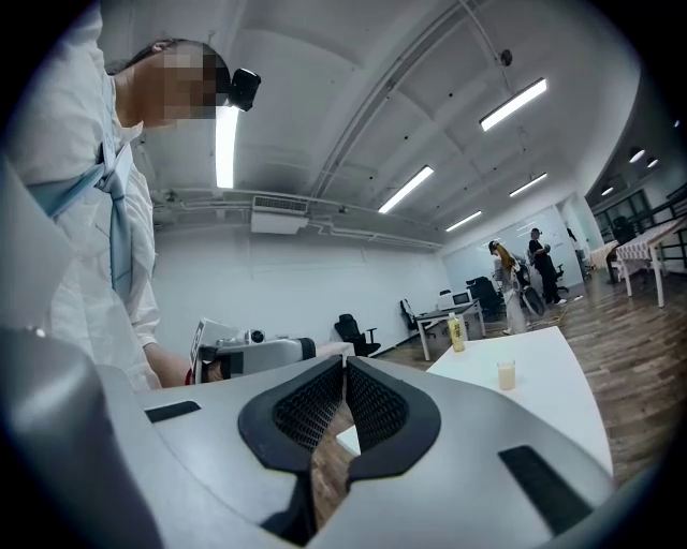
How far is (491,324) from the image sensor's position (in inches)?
111.58

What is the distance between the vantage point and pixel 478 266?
14.750 ft

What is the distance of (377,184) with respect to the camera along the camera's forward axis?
3152 mm

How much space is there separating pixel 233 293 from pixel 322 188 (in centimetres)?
239.0

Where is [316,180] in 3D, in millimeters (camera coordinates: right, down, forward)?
(-479, -1644, 2506)

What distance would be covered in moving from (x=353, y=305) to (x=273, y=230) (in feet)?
7.022

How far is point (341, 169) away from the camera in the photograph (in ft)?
8.618

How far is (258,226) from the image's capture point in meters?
2.473

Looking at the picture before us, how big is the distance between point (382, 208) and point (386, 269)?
5.885ft

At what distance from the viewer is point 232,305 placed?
2227 millimetres

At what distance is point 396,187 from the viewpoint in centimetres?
331.1

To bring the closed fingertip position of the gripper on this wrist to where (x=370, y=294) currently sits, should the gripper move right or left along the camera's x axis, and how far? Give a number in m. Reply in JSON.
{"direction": "right", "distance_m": 0.616}

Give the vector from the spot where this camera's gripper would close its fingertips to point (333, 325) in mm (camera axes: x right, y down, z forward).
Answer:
(-198, 865, 2863)

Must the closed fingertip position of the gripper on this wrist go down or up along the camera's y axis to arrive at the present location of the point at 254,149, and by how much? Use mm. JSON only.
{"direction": "up", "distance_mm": 1779}

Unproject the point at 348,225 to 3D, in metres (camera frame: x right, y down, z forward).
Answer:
(0.098, -1.219, 3.752)

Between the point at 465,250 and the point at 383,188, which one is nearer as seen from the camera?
the point at 383,188

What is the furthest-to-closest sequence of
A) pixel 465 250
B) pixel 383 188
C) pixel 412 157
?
pixel 465 250, pixel 383 188, pixel 412 157

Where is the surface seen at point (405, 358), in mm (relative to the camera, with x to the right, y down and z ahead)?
(1147, 1544, 2755)

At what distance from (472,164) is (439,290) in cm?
403.2

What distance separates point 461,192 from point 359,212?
3.065 m

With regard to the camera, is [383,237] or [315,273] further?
[383,237]

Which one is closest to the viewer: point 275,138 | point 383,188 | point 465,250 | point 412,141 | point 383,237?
point 275,138

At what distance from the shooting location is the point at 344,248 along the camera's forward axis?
12.051 feet

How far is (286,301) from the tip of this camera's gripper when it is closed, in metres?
2.781

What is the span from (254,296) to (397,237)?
343.1 centimetres

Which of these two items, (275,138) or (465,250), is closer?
(275,138)

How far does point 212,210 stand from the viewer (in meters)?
2.349
